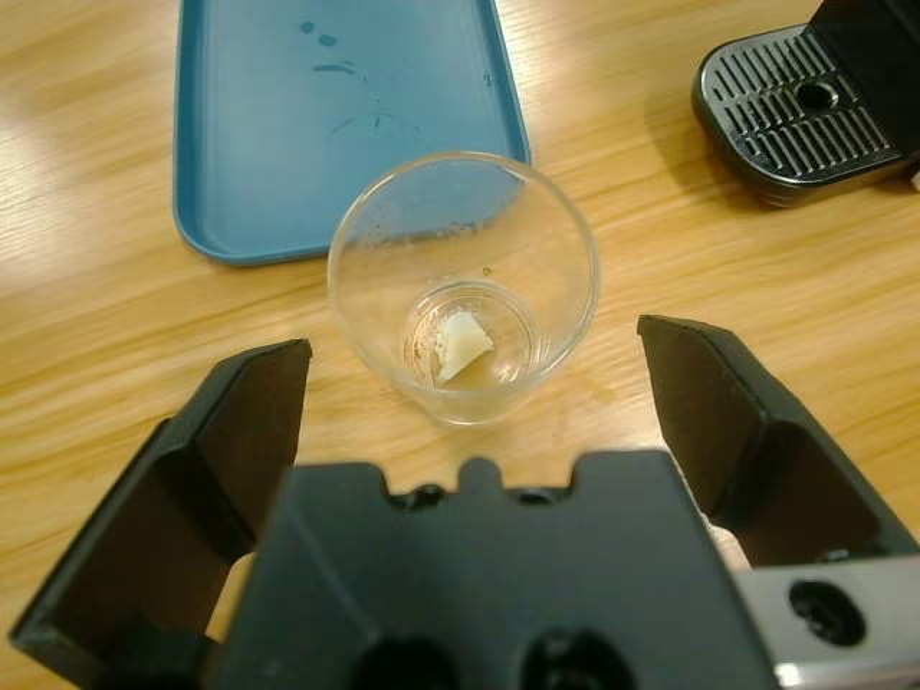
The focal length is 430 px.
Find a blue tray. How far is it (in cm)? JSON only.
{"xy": [308, 97], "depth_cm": 22.6}
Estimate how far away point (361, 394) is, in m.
0.19
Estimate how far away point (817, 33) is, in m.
0.20
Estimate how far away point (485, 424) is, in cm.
18.5
